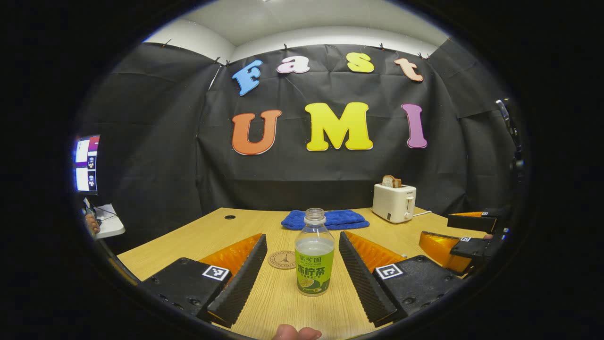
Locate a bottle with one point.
<314, 255>
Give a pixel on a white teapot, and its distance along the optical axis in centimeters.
I can't see the white teapot here.
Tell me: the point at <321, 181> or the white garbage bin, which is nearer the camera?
I can't find the white garbage bin in this picture.
